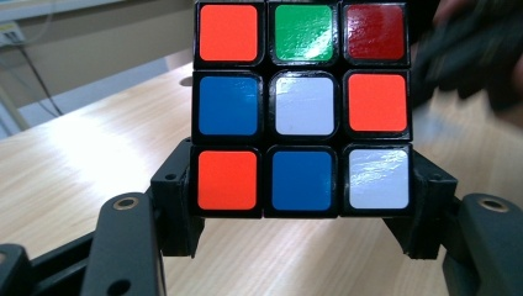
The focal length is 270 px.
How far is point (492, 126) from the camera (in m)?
0.302
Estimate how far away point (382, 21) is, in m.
0.077
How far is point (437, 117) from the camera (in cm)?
32.4
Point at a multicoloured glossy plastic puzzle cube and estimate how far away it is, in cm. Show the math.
Pixel: (302, 152)
Edge pixels: (193, 109), (410, 109)
Span in pixels = 410 - 193 = 217 px
True span ≈ 6.3 cm
Distance = focal length × true span / span in pixels = 270 × 6.3 / 217 = 7.8 cm
